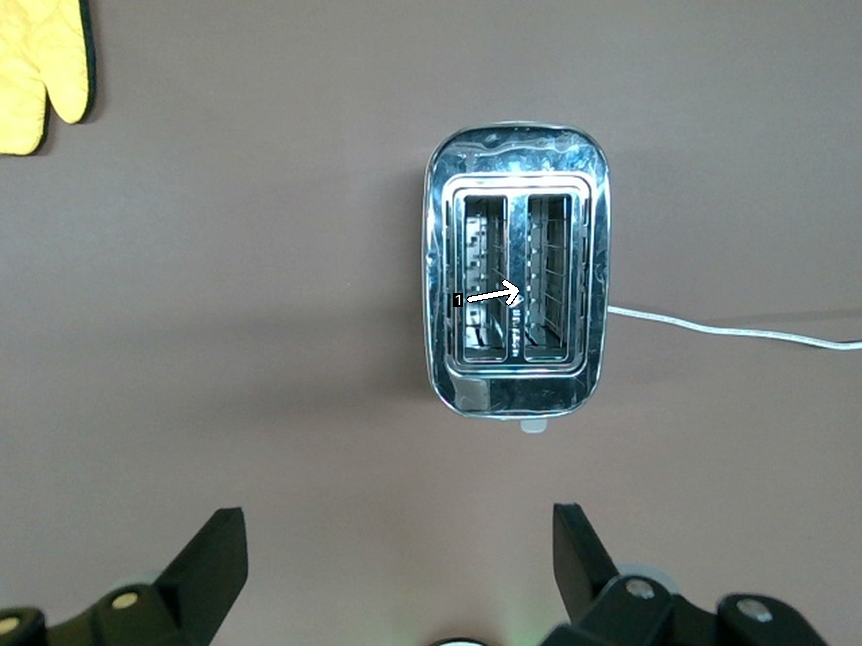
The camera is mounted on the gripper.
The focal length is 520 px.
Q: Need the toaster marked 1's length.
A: It measures roughly 9.6 inches.
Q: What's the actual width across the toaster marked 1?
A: roughly 6.1 inches
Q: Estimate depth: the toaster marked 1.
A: Maybe 17.2 inches.
